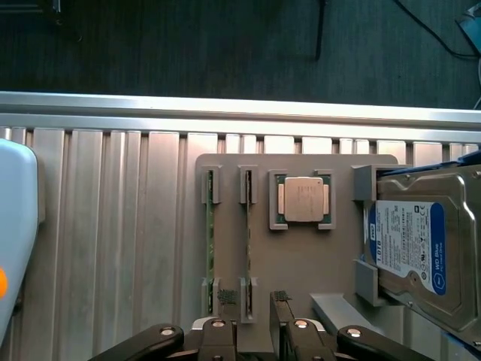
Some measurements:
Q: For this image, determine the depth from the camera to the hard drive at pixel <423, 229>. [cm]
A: ~20.3 centimeters
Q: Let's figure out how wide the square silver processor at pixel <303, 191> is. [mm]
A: ~38 millimeters
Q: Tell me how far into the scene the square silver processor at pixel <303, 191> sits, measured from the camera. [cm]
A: ~28.6 centimeters
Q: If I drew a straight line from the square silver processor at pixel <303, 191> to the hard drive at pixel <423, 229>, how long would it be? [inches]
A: ~4.3 inches
